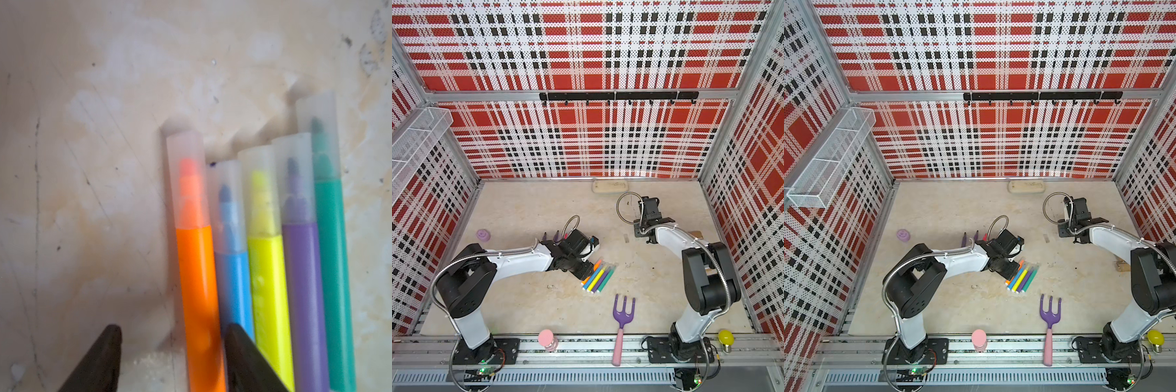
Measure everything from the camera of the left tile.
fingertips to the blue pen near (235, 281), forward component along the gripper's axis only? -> 0.4 in
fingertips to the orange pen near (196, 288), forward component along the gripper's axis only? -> 0.3 in
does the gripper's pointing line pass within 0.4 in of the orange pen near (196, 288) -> No
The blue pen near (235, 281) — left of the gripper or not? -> No
